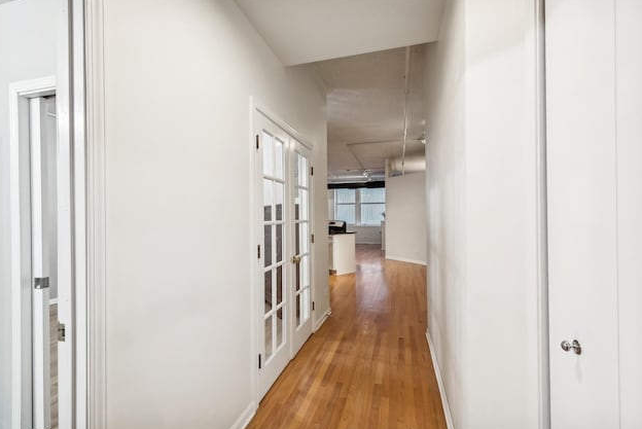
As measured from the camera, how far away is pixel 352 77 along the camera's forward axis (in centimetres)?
348

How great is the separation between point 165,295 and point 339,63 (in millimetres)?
2914

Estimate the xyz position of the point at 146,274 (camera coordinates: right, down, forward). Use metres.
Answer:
(-0.69, 0.24, 1.12)

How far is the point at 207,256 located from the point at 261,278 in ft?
2.12

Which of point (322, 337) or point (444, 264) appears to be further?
point (322, 337)

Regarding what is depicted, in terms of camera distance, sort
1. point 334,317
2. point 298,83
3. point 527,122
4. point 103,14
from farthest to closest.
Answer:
point 334,317 → point 298,83 → point 527,122 → point 103,14

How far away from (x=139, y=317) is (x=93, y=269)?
10.9 inches

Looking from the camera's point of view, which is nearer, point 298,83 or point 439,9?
point 439,9

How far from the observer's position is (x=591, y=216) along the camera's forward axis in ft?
2.79

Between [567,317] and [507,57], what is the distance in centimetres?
107

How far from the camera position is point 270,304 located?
2.26 m

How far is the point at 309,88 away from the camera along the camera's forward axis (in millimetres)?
3140

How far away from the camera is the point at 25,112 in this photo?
1.69 meters

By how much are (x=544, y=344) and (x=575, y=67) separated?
1.04 meters

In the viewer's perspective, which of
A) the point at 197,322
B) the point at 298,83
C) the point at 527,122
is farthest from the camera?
the point at 298,83

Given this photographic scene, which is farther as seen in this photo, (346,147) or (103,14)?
(346,147)

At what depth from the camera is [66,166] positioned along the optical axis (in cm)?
93

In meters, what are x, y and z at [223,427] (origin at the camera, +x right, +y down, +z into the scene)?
(-0.55, 1.20, 1.58)

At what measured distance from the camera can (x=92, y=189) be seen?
3.02 ft

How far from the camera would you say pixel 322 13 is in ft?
6.01

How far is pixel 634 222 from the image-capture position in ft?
2.28

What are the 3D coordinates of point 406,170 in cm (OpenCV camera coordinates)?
(322, -166, 1056)

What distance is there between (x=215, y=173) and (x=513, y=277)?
5.06 feet
